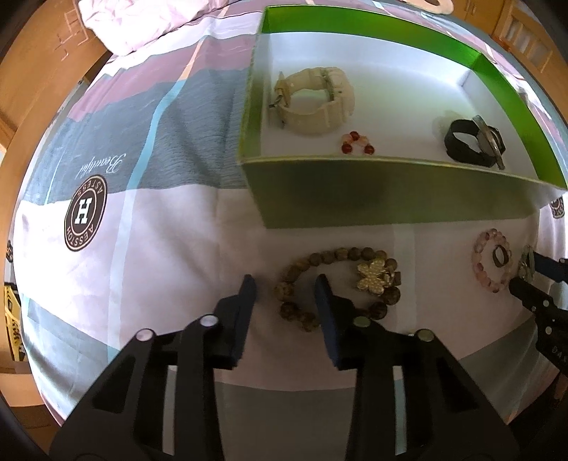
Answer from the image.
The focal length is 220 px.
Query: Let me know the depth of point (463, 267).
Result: 118 mm
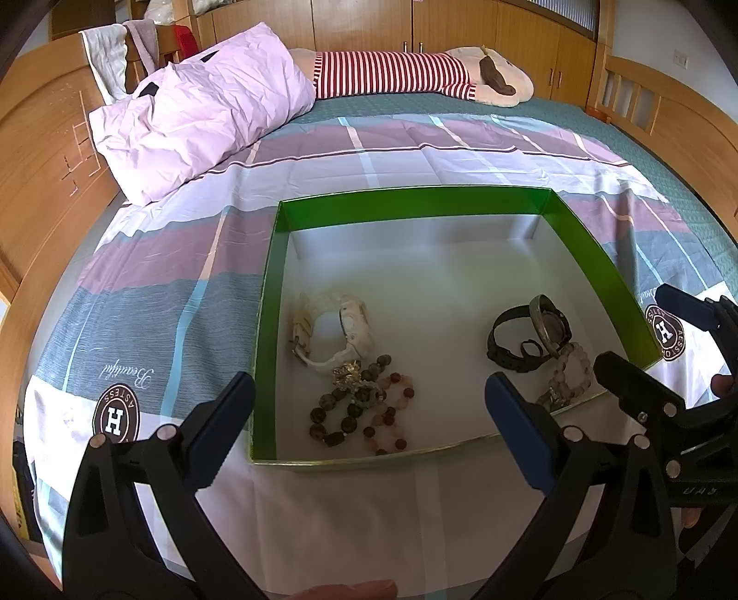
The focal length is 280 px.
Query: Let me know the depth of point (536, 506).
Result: 133 mm
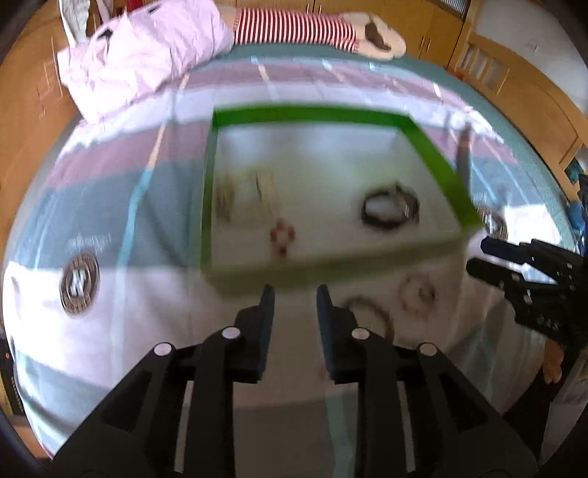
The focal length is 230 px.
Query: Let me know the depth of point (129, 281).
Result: 188 mm
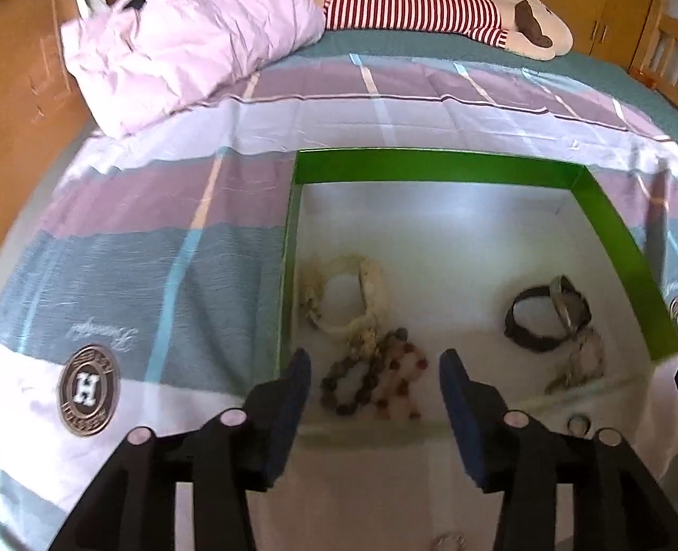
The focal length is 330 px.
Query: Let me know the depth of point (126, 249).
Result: 292 mm
